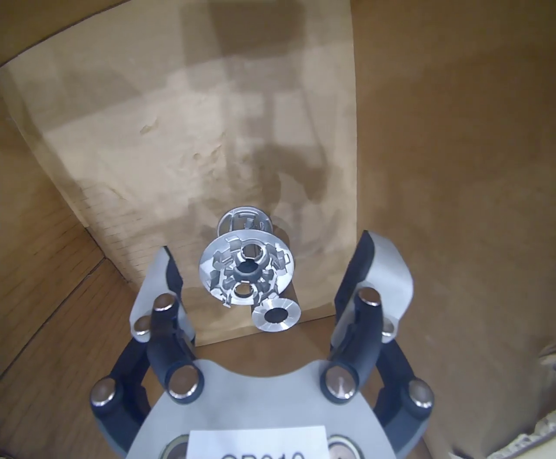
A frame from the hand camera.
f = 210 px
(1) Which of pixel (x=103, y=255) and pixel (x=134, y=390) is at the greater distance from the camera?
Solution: pixel (x=103, y=255)
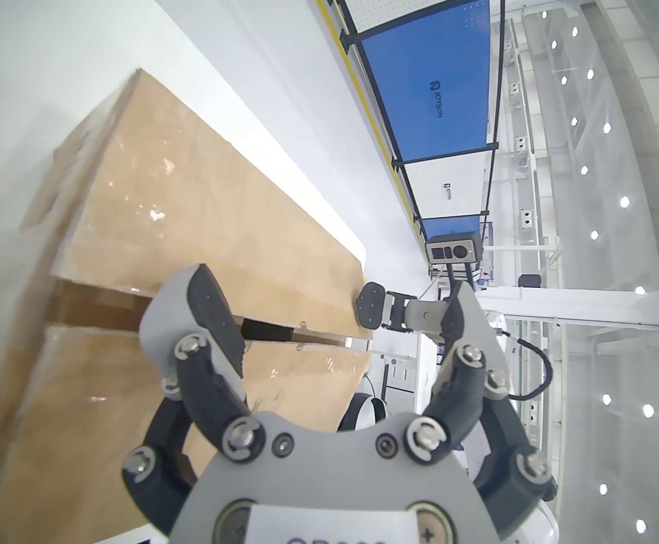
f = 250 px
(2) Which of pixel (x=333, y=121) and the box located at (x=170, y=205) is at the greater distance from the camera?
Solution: pixel (x=333, y=121)
